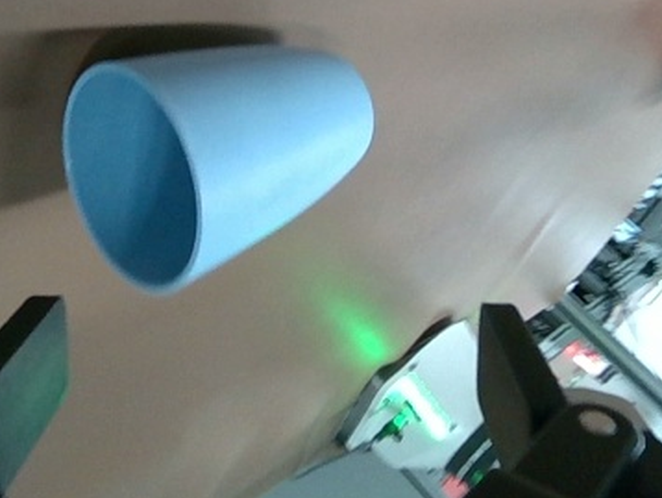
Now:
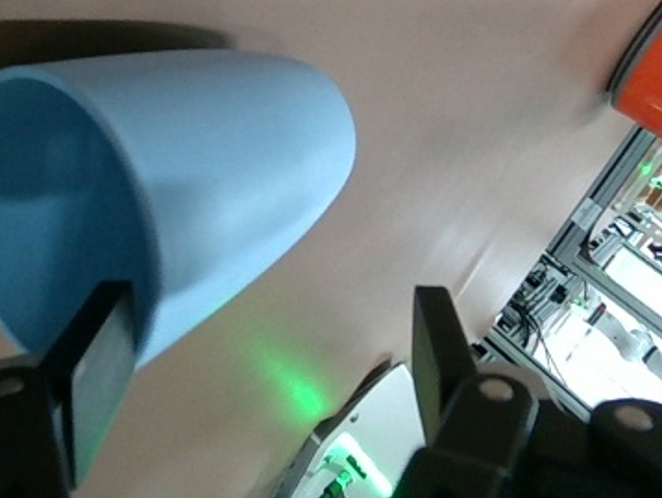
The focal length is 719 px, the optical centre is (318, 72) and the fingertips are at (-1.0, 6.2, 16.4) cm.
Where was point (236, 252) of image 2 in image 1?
[255, 216]
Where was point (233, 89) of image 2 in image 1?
[272, 80]
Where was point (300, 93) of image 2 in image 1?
[325, 82]
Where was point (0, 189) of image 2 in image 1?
[96, 156]
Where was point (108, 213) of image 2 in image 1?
[173, 177]
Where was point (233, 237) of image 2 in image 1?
[259, 201]
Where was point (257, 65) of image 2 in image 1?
[295, 59]
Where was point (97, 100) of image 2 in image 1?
[161, 97]
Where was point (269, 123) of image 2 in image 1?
[297, 107]
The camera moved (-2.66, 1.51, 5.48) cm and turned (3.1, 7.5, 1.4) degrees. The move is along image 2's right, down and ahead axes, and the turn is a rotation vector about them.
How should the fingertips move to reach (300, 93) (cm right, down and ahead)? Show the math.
In image 1: (325, 82)
Lens distortion: small
Corrected for the turn = (325, 82) rotated by (-3.1, -7.5, -1.4) degrees = (231, 122)
Parallax in x = 231 - 300 = -69 px
Pixels from centre = 231 - 318 = -87 px
Depth = (focal length * move right - pixels from centre * move ahead) / parallax = (719 * (-2.66) - (-87) * 5.48) / (-69) = (-1912.54 - (-476.76)) / (-69) = -1435.78 / (-69) = 20.8 cm
Right of the camera = (x - centre x) * depth / focal length = (300 - 318) * 20.8 / 719 = -0.5 cm
Down from the camera = (y - centre y) * depth / focal length = (93 - 72) * 20.8 / 719 = 0.6 cm
From the fingertips = (right, down, depth) - fingertips = (-0.5, 0.6, 20.8) - (-1.0, 6.2, 16.4) = (0.5, -5.6, 4.4) cm
Would the fingertips close on that exact spot? no
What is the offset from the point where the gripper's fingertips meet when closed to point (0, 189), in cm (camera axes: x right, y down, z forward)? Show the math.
In image 1: (96, 156)
Lens distortion: small
Corrected for the turn = (96, 156) rotated by (-3.1, -7.5, -1.4) degrees = (-12, 208)
Parallax in y = 208 - 189 = 19 px
Pixels from centre = 208 - 72 = 136 px
Depth = (focal length * move down - pixels from centre * move ahead) / parallax = (719 * 1.51 - 136 * 5.48) / 19 = (1085.69 - 745.28) / 19 = 340.41 / 19 = 17.9 cm
Right of the camera = (x - centre x) * depth / focal length = (0 - 318) * 17.9 / 719 = -7.9 cm
Down from the camera = (y - centre y) * depth / focal length = (189 - 72) * 17.9 / 719 = 2.9 cm
From the fingertips = (right, down, depth) - fingertips = (-7.9, 2.9, 17.9) - (-1.0, 6.2, 16.4) = (-6.9, -3.3, 1.5) cm
Would the fingertips close on that exact spot? no
